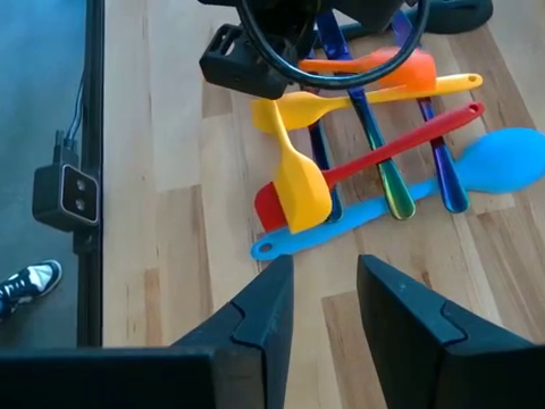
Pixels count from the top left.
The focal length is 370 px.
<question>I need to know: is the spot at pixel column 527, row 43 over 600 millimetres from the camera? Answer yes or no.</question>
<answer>No.</answer>
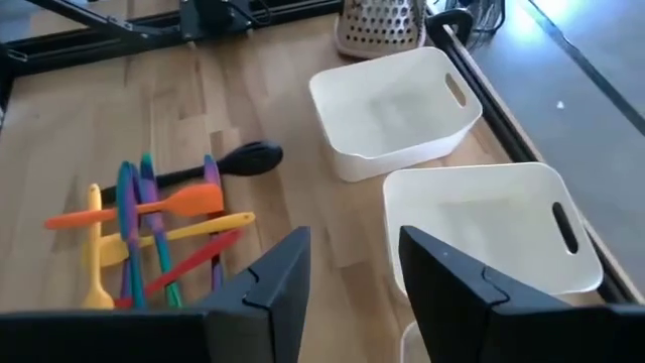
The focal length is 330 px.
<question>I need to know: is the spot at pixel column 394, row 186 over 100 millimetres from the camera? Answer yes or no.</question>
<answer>Yes.</answer>
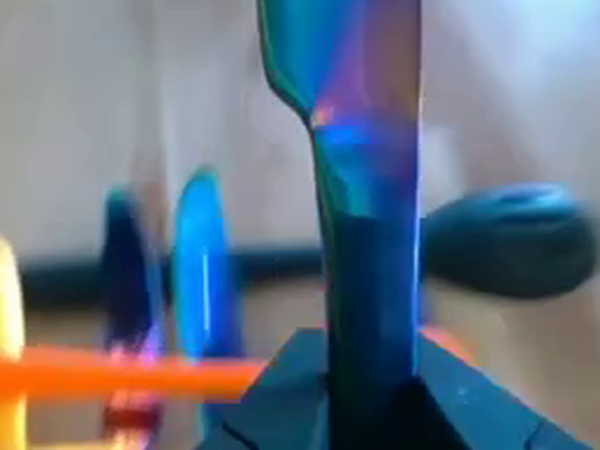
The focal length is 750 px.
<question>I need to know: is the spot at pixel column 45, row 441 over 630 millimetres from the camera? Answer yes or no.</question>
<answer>No.</answer>
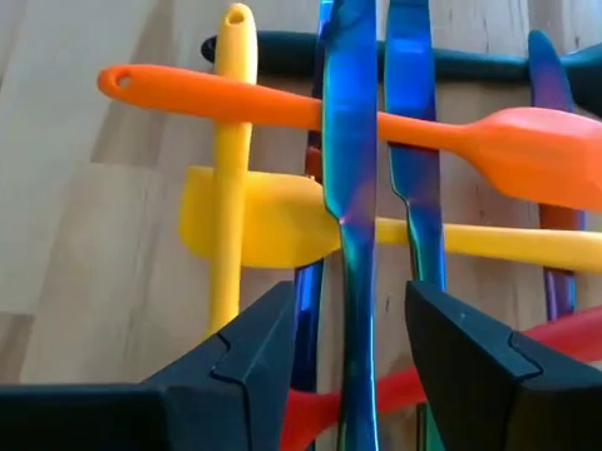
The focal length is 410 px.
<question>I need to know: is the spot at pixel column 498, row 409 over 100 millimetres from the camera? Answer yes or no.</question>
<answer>No.</answer>
